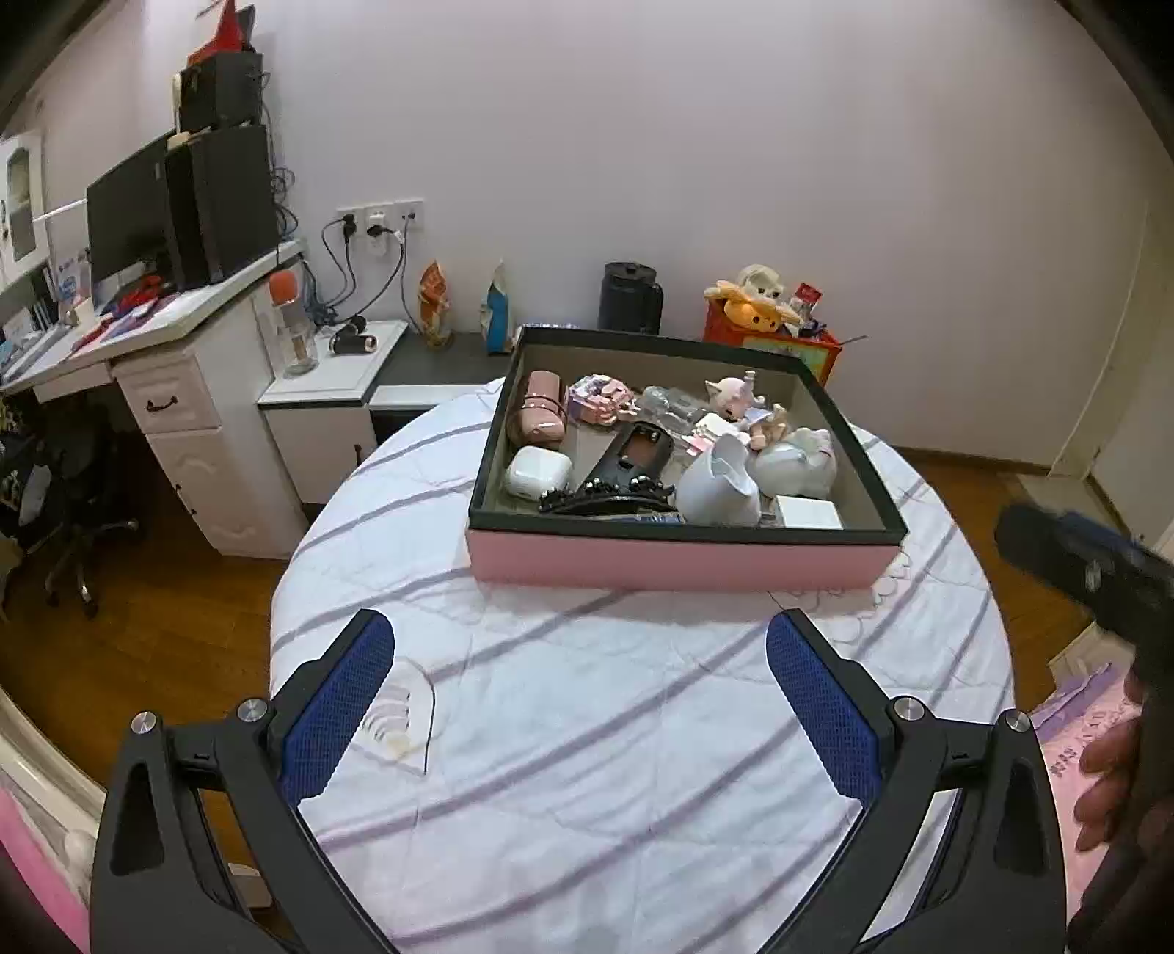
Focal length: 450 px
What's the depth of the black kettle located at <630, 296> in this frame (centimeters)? Roughly 100.6 cm
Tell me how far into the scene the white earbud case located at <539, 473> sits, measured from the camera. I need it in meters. Roughly 0.308 m
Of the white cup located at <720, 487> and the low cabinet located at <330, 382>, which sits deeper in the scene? The low cabinet
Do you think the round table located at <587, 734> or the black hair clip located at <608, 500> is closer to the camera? The round table
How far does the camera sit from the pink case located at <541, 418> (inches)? Roughly 12.9 in
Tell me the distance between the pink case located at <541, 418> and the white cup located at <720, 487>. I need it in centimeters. Roughly 13.9 cm
